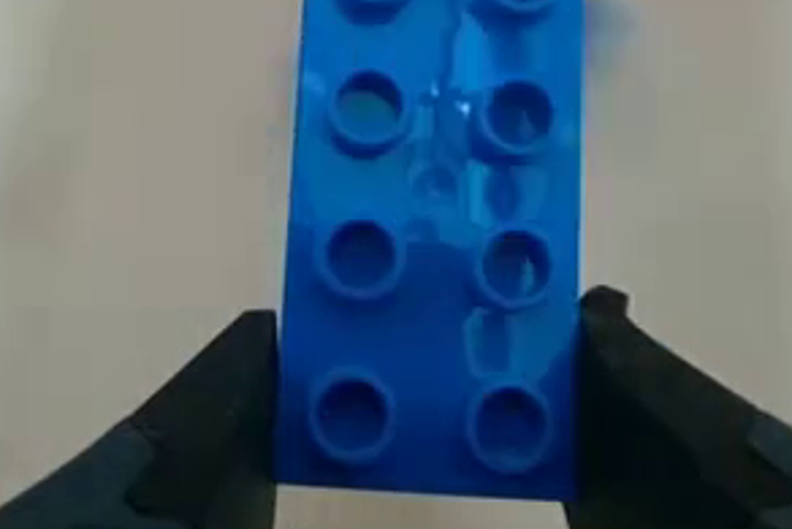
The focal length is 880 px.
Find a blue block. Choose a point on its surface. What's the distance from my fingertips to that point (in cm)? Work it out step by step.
Where the fingertips would meet: at (400, 342), depth: about 10.9 cm
Blue block: at (432, 245), depth: about 9.4 cm
Forward = object depth - fingertip depth = 9.4 - 10.9 = -1.5 cm
Right of the fingertips: about 0.2 cm
Down from the fingertips: about -1.3 cm
Total distance = sqrt(forward^2 + right^2 + down^2) = sqrt((-1.5)^2 + 0.2^2 + (-1.3)^2) = 2.0 cm
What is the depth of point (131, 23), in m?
0.230
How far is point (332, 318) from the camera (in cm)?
9.2
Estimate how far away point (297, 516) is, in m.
0.187
